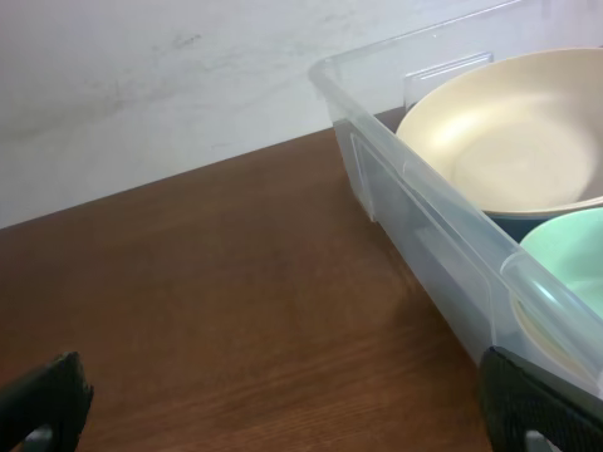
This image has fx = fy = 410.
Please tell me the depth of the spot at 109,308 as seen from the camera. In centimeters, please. 38.6
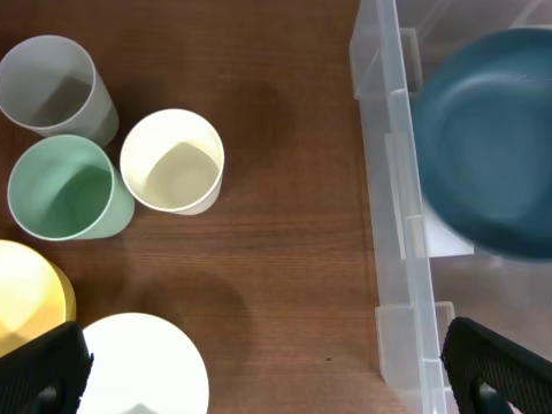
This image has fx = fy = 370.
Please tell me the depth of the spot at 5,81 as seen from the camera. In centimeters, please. 28.1
